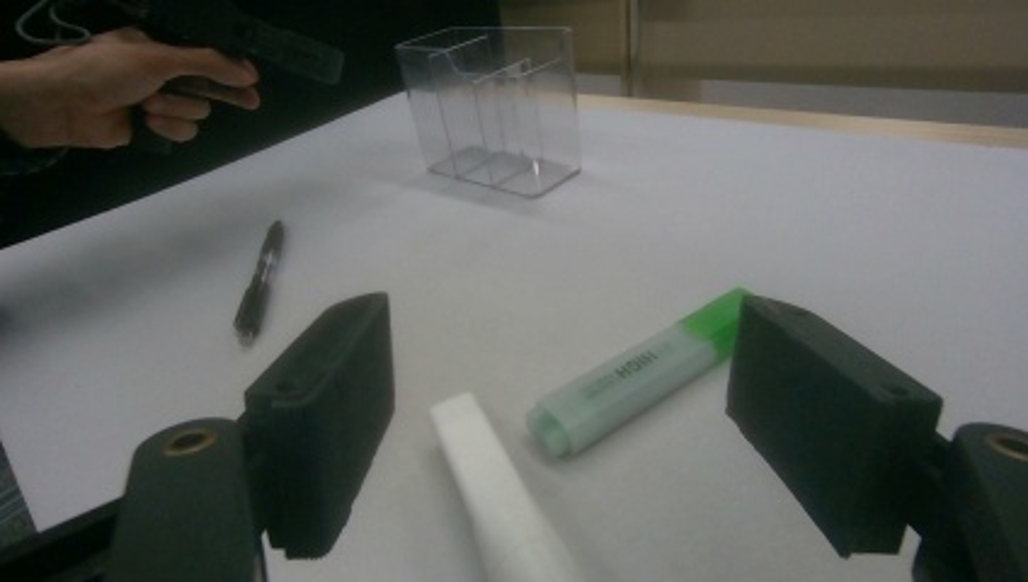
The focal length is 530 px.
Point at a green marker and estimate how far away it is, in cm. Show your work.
Position in the image: (580, 413)
Endpoints: (631, 350), (660, 398)
Span in pixels = sqrt((660 - 631)^2 + (398 - 350)^2) = 56 px
Real span ≈ 2.2 cm
Depth = focal length * real span / span in pixels = 530 * 2.2 / 56 = 20.8 cm
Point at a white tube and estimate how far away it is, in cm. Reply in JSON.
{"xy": [522, 551], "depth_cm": 14.6}
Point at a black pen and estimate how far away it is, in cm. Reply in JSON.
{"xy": [255, 297], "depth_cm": 31.1}
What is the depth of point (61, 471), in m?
0.228
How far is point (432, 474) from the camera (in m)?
0.201
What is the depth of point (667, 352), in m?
0.215
